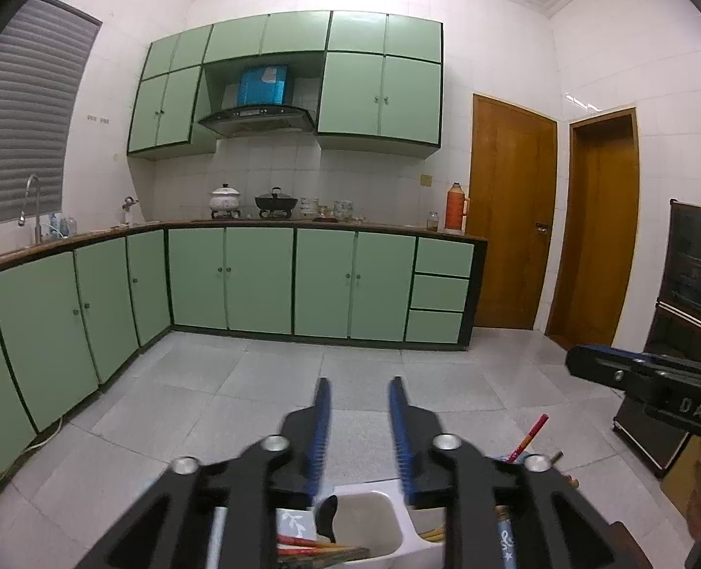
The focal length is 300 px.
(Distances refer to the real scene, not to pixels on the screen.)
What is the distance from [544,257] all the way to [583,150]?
1122mm

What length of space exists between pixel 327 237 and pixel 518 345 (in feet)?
5.56

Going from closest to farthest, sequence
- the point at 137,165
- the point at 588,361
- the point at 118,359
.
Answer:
1. the point at 588,361
2. the point at 118,359
3. the point at 137,165

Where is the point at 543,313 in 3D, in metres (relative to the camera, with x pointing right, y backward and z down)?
(1.803, -2.390, 0.239)

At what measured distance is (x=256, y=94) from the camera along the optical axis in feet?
5.79

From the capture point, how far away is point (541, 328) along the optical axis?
240.8 cm

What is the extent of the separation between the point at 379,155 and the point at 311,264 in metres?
1.04

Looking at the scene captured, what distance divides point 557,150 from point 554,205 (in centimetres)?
53.8

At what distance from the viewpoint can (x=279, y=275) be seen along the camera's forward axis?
6.016 feet

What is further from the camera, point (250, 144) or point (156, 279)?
point (250, 144)

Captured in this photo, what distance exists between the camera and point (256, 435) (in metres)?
1.06

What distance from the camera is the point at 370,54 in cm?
156.0

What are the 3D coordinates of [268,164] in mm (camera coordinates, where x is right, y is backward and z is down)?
(-646, -2166, -952)

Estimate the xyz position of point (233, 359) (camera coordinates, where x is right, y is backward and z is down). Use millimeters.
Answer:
(-691, -1636, 434)

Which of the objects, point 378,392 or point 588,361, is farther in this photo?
point 378,392

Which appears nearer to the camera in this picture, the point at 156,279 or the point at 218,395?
the point at 218,395

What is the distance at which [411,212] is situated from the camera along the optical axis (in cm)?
225.3

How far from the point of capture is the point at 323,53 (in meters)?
1.58

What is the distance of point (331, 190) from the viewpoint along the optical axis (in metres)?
2.22

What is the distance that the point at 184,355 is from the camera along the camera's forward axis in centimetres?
160.4

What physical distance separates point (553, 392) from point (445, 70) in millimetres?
2548

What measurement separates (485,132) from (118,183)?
2.94 m

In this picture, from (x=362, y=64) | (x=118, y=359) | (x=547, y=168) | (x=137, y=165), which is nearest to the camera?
(x=118, y=359)
